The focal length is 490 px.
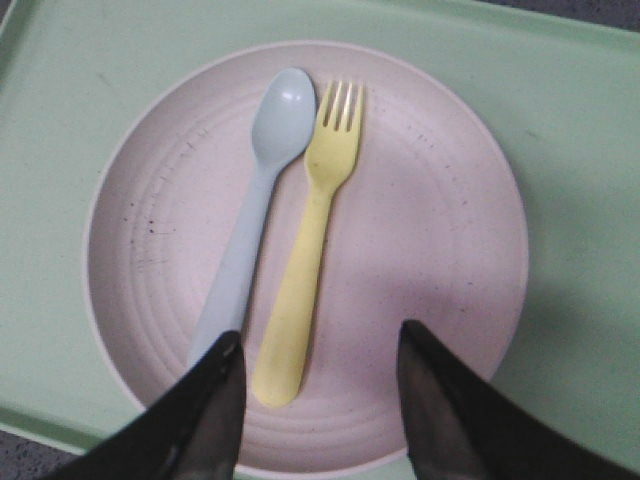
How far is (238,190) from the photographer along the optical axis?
259mm

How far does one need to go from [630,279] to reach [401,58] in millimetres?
158

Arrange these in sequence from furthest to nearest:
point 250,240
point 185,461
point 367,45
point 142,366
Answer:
point 367,45 → point 250,240 → point 142,366 → point 185,461

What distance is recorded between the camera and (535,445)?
68mm

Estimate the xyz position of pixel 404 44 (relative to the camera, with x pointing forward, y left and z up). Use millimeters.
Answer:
(268, -47, 100)

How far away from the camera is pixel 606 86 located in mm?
259

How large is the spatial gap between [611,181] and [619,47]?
0.238 ft

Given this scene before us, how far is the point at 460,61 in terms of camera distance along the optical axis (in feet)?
0.869

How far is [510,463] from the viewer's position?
6.3 cm

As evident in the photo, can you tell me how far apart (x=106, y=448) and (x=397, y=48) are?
0.246 meters

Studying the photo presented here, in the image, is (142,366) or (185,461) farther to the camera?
(142,366)

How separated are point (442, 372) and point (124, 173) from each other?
200 mm

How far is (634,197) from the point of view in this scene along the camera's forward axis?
24.5 centimetres

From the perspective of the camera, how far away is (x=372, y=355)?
0.234 metres

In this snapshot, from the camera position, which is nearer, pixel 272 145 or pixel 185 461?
pixel 185 461

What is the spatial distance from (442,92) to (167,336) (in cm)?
17.8

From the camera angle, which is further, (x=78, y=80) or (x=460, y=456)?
(x=78, y=80)

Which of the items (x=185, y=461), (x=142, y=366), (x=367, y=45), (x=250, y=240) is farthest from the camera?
(x=367, y=45)

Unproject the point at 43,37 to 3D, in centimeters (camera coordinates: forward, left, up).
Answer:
(29.0, 16.0, 11.1)

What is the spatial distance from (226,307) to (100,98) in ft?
0.466

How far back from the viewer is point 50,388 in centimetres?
24.2

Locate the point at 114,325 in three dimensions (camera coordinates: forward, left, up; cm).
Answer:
(22.3, 9.1, -4.4)

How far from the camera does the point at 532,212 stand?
0.808ft
